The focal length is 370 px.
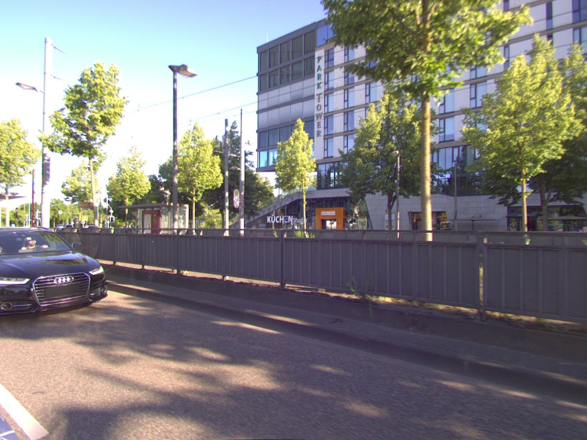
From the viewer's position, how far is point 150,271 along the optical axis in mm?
8201

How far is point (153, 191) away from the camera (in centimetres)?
4701

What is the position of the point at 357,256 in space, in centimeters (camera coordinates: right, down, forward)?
(87, 48, 514)

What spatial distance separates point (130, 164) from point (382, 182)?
22.7 meters

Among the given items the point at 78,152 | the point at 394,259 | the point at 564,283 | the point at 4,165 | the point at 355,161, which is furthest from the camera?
the point at 355,161

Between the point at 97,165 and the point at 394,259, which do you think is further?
the point at 97,165

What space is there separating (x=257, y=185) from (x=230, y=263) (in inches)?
1454

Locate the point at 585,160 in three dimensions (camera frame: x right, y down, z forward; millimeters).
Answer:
(18168, -3628, 24225)

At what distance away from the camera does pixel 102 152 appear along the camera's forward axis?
447 inches

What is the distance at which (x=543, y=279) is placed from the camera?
389 centimetres

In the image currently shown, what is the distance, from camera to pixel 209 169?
1044 inches

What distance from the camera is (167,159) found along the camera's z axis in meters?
48.1

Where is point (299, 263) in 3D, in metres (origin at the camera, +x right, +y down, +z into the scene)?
(0.10, 0.66, 5.73)

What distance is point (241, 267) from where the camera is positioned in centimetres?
646

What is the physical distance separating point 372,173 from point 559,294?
79.2ft

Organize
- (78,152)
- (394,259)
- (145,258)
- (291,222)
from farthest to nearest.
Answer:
(291,222)
(78,152)
(145,258)
(394,259)

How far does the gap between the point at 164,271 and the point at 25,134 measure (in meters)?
15.3

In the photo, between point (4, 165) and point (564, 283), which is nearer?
point (564, 283)

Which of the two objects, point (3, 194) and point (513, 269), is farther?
point (3, 194)

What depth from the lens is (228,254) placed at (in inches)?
263

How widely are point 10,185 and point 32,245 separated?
11944 millimetres

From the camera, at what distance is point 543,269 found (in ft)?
12.8

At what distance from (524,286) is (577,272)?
458 mm
